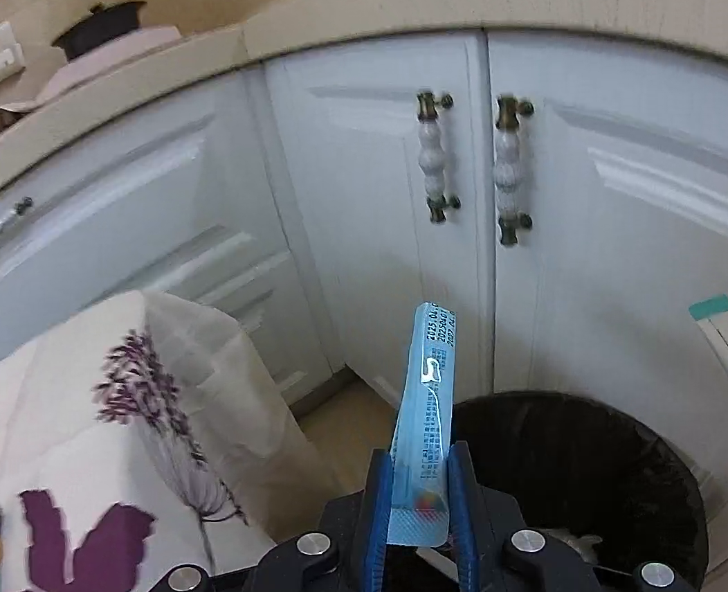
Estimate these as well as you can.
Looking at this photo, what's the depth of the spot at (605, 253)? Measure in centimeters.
Estimated at 26.6 centimeters.
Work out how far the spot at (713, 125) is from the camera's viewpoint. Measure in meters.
I'd estimate 0.158 meters.
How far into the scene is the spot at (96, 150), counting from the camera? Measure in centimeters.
The camera is 46.0 centimeters from the spot at (96, 150).
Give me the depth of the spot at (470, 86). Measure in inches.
It's about 11.4 inches away.
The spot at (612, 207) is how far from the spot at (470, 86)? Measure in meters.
About 0.139 meters, straight-line.
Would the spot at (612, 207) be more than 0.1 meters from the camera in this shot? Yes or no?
Yes.
